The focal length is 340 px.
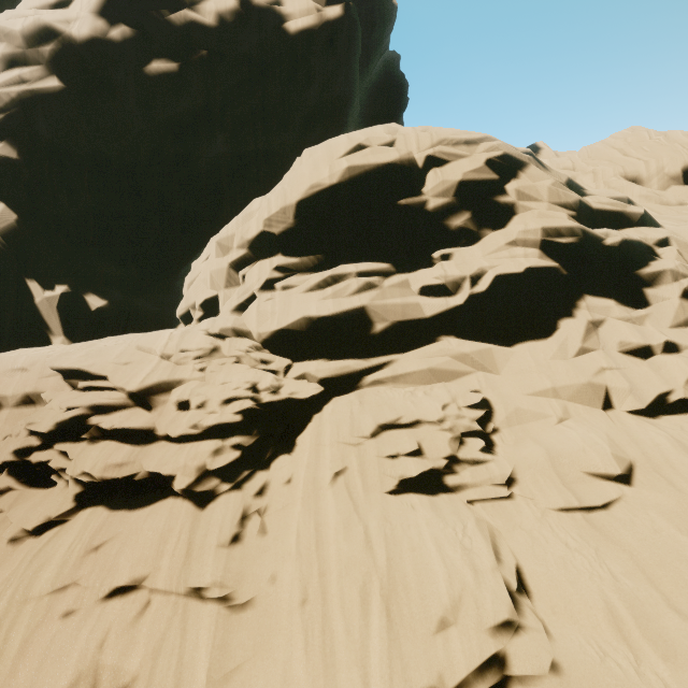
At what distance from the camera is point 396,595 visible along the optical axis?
699 centimetres

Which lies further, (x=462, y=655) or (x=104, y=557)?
(x=104, y=557)

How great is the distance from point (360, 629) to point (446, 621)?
1.64 metres

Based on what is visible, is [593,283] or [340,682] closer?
[340,682]

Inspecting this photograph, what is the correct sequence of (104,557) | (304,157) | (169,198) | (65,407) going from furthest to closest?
1. (169,198)
2. (304,157)
3. (65,407)
4. (104,557)

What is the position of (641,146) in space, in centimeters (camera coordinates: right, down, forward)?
(2213, -1469, 2561)

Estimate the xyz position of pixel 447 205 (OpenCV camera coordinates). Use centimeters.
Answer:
(446, -593, 1477)

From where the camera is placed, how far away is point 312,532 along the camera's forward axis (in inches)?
329

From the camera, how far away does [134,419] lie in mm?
10086

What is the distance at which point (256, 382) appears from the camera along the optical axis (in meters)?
11.7

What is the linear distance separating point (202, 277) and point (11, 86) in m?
18.2

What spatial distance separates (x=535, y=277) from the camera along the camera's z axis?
533 inches

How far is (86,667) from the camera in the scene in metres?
6.29

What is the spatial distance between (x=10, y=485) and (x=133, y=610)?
606cm

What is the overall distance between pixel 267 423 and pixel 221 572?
4.53m

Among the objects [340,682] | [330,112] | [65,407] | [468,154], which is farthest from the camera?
[330,112]

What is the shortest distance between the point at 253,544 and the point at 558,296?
13707 millimetres

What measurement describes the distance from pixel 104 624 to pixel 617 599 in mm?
10314

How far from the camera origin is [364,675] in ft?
19.9

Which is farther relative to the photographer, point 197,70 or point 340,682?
point 197,70

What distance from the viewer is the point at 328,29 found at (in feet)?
86.3

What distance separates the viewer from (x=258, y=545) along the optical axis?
26.1 feet

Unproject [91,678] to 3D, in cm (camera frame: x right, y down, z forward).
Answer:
(-456, 606, 622)
